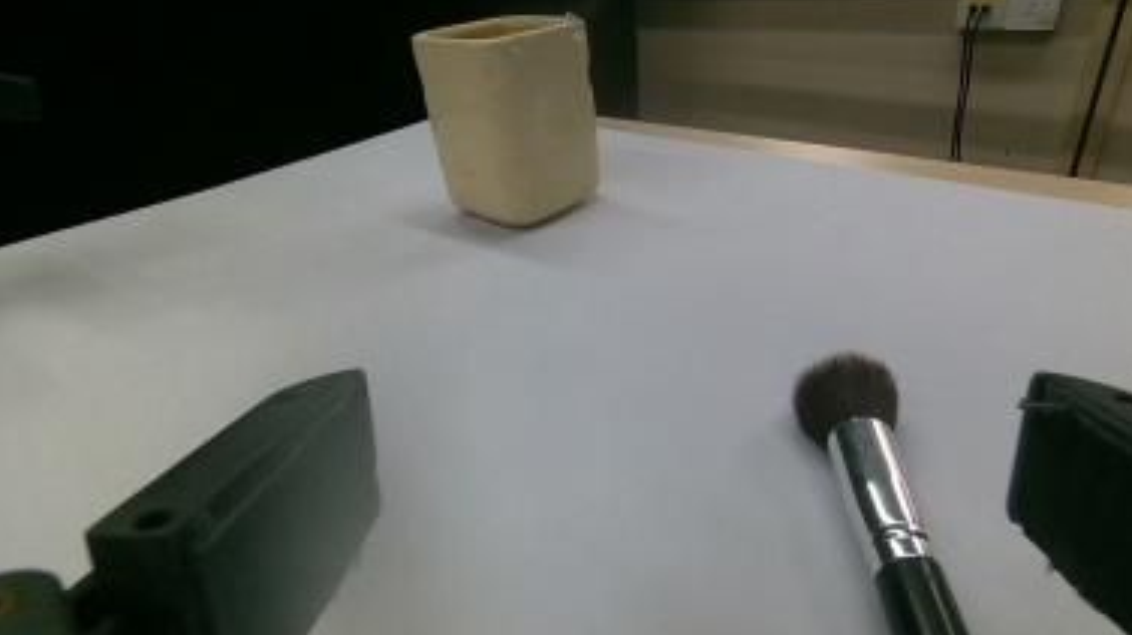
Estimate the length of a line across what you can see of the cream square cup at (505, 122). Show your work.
True size: about 9.8 cm
Edge pixels: (433, 135), (594, 108)
Size in the image = sqrt((594 - 433)^2 + (135 - 108)^2) = 163 px
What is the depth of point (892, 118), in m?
1.416
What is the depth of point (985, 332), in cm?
26.7
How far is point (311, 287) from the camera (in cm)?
36.0
